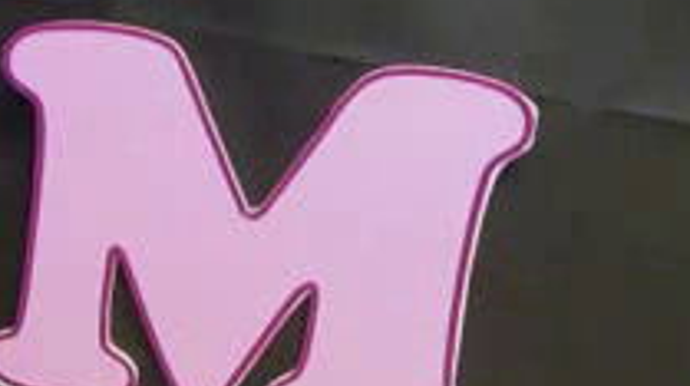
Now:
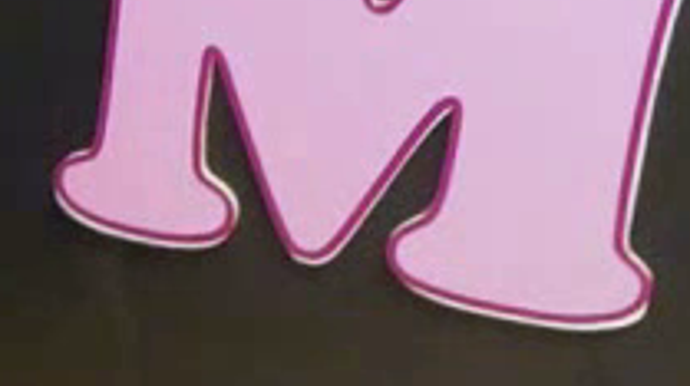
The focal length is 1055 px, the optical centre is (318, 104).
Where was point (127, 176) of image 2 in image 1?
[43, 350]
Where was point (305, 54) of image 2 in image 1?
[191, 251]
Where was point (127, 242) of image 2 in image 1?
out of view
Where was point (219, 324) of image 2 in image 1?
out of view
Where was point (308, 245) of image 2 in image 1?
out of view
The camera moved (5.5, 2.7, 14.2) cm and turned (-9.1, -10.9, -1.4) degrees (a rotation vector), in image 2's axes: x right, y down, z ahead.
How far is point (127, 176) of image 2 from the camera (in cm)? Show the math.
In image 1: (43, 350)
Lens distortion: too large to triangulate
Estimated depth ≈ 60.5 cm
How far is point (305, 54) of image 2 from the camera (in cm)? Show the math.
In image 1: (191, 251)
Lens distortion: too large to triangulate
Estimated depth ≈ 55.7 cm
